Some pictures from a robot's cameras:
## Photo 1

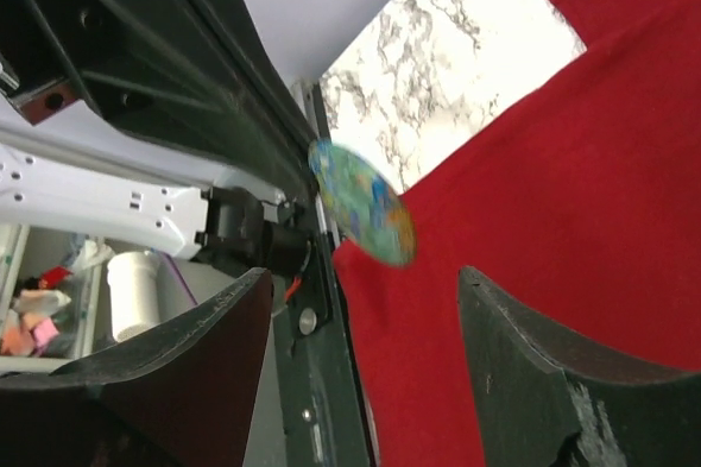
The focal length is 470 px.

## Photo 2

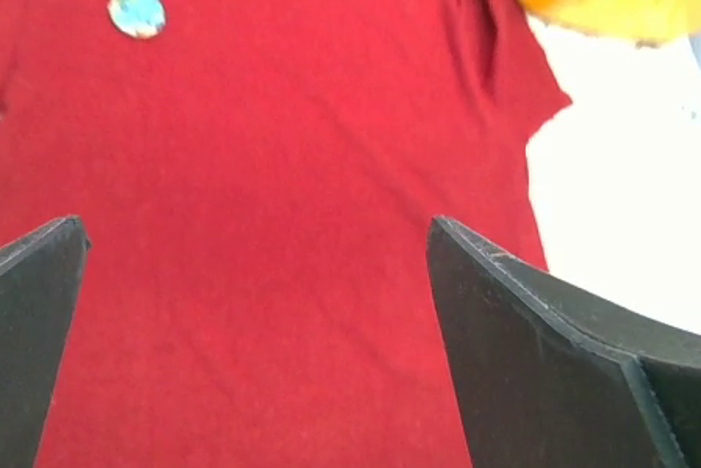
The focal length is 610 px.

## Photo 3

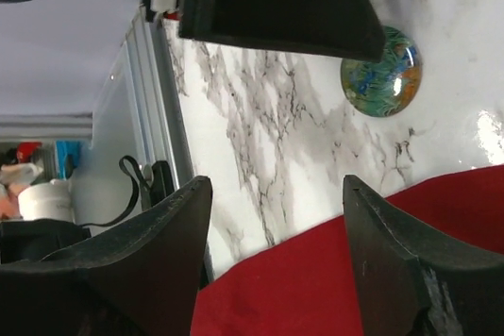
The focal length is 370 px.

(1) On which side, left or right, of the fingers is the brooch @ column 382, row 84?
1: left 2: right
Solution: 2: right
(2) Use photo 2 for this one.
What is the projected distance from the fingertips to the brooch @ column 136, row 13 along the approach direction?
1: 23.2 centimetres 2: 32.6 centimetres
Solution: 2: 32.6 centimetres
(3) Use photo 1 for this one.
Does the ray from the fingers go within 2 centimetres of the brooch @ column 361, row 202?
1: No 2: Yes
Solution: 1: No
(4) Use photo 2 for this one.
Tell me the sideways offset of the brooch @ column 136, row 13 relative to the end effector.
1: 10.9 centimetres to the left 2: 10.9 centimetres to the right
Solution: 1: 10.9 centimetres to the left
